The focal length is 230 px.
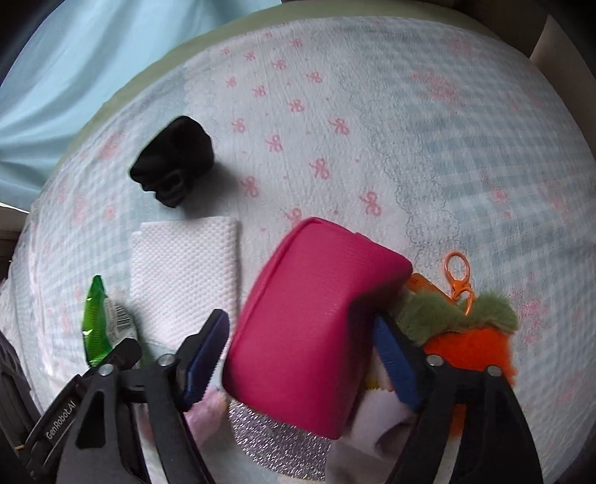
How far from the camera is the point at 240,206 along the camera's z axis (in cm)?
15.7

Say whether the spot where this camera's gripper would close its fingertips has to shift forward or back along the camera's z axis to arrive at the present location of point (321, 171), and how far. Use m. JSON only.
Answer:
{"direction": "forward", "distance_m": 0.019}

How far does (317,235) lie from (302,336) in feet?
0.16

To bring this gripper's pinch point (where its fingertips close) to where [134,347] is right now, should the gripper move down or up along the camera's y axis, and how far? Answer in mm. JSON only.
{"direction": "down", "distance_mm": 33}

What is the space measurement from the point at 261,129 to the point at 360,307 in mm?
148

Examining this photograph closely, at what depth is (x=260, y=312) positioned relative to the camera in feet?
0.32

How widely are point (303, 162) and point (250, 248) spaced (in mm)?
70

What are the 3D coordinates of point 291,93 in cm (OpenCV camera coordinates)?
(-0.6, -13.4, 15.6)

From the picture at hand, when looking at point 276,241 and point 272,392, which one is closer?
point 272,392

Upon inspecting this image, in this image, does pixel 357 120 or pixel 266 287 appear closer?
pixel 266 287

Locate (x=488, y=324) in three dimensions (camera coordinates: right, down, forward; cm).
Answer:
(9.2, 3.4, 7.8)

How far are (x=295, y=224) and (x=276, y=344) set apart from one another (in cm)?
8.4

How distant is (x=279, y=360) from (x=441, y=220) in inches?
5.14

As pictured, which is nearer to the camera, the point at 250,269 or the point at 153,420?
the point at 153,420

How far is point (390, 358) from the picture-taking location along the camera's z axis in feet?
0.26

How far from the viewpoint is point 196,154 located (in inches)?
5.10

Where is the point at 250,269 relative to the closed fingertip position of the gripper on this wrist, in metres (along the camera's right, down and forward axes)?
(-0.034, -0.026, 0.024)

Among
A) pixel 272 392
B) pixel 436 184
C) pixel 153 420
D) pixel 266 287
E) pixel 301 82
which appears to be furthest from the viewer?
pixel 301 82

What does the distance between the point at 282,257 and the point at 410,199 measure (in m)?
0.09

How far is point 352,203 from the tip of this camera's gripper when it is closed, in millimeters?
79

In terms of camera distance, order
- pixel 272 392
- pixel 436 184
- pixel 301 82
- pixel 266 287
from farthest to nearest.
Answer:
pixel 301 82, pixel 436 184, pixel 266 287, pixel 272 392

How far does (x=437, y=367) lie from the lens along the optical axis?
0.207ft

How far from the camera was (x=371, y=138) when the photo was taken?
14.2 cm

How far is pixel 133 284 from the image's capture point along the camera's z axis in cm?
17.6

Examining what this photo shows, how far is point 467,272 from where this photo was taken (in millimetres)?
124

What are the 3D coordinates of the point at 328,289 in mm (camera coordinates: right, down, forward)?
(12, 14, 94)

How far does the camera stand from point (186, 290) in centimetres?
15.9
